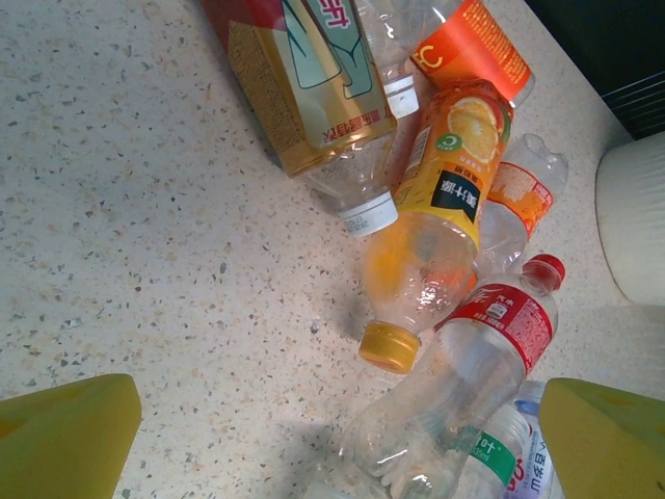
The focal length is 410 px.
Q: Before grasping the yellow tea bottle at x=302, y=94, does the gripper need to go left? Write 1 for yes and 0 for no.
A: 1
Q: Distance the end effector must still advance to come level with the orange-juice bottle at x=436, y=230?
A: 13.7 centimeters
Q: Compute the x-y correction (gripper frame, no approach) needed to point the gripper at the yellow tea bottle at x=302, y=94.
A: 1.7 centimeters left, then 5.2 centimeters up
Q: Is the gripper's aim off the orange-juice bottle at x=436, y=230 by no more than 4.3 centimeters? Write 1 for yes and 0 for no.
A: 0
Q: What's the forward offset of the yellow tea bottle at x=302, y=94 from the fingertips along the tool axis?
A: 12.9 centimeters
